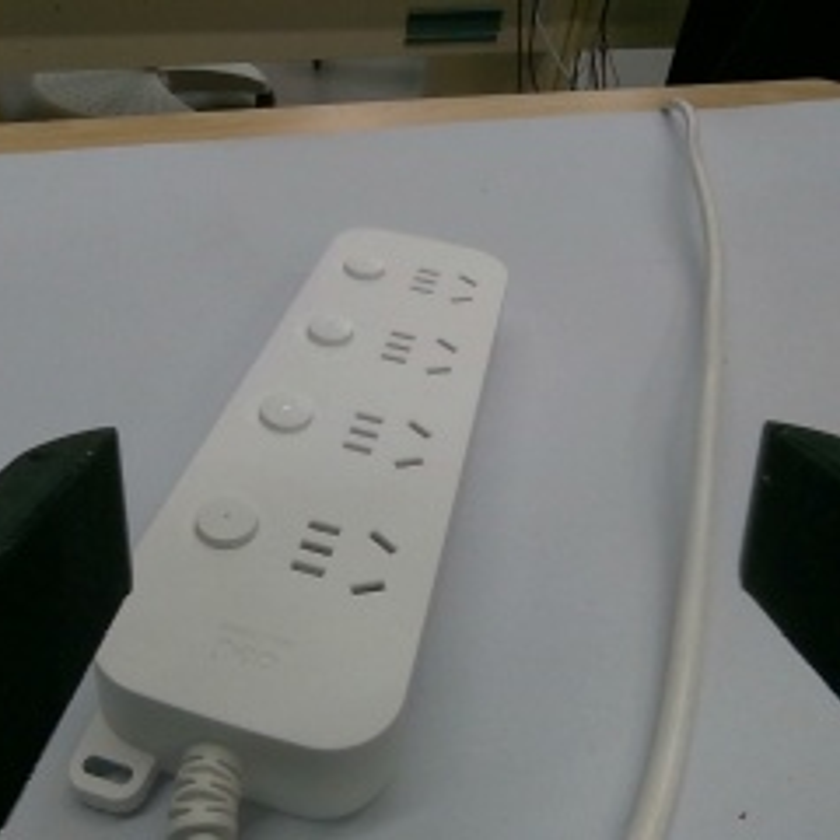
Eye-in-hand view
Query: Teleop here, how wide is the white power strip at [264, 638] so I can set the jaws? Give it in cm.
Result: 6.5 centimeters.
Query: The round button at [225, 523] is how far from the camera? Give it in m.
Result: 0.176 meters.
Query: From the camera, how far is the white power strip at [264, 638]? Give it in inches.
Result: 6.2 inches.
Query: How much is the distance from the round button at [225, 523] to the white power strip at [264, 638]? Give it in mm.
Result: 30 millimeters.
